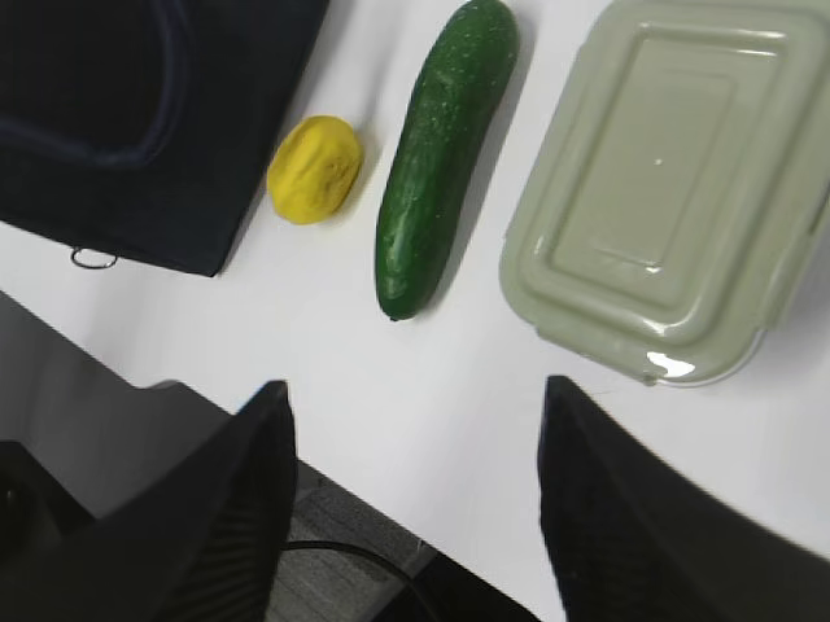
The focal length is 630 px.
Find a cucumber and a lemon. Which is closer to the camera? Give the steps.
Cucumber: pixel (444, 148), depth ≈ 32.5 cm
Lemon: pixel (313, 170), depth ≈ 37.4 cm
Depths: 32.5 < 37.4
Closer to the camera: cucumber
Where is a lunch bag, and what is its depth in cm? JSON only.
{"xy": [144, 123], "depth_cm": 33.6}
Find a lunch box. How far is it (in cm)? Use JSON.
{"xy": [668, 195], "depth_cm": 22.9}
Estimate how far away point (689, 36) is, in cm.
23.3
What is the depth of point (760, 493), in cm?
25.1
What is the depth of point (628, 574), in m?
0.074
